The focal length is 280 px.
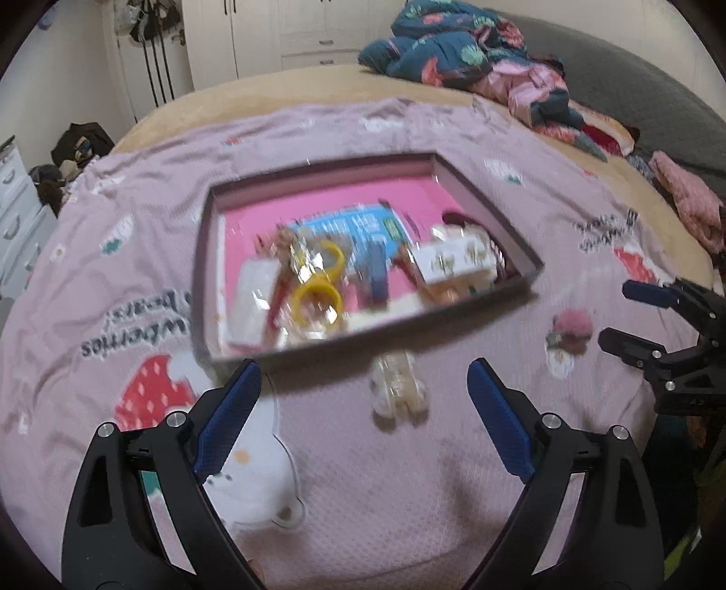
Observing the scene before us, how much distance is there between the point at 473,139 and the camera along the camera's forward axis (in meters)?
0.453

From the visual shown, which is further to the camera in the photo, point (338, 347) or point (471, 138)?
point (471, 138)

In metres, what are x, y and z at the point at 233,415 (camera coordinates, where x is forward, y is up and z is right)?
(0.082, -0.043, -0.044)

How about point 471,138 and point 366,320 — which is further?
point 471,138

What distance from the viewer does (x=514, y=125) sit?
1.835ft

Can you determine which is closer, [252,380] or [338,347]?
[252,380]

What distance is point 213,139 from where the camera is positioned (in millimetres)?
433

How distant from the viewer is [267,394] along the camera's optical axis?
18.1cm

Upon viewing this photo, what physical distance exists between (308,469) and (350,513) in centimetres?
4.0

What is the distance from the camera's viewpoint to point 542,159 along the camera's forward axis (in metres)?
0.440

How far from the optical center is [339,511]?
0.132 metres

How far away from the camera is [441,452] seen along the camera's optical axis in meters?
0.157

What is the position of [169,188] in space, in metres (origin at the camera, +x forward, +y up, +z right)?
(0.326, 0.151, -0.290)

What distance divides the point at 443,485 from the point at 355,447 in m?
0.064

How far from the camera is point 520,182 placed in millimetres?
360

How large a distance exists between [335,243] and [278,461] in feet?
0.593

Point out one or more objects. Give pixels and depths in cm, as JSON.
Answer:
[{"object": "jewelry box", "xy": [470, 195], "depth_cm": 30.8}, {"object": "pale trinket", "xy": [399, 386], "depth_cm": 16.1}]

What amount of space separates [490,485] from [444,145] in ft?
1.580
